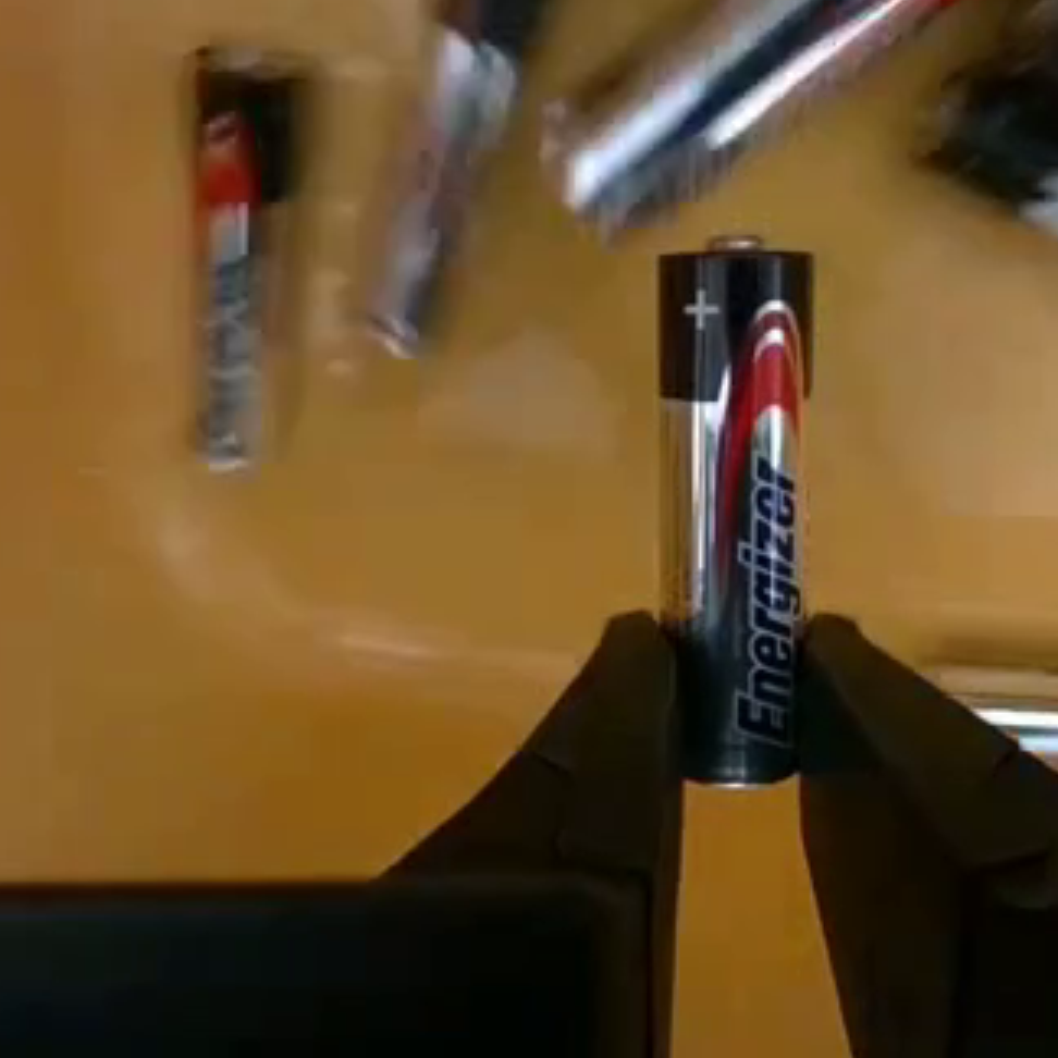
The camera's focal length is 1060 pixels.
Query: What is the longest dimension of the small dark-and-silver battery seen at (739, 285) (metres)?
Result: Roughly 0.048 meters.
Query: distance from the black-and-red battery seen at (246, 83) to the small dark-and-silver battery seen at (739, 285) (metres)?
Result: Roughly 0.054 meters.
Query: How wide should I open the fingers to get around the small dark-and-silver battery seen at (739, 285) (metres)?
Result: Roughly 0.013 meters.
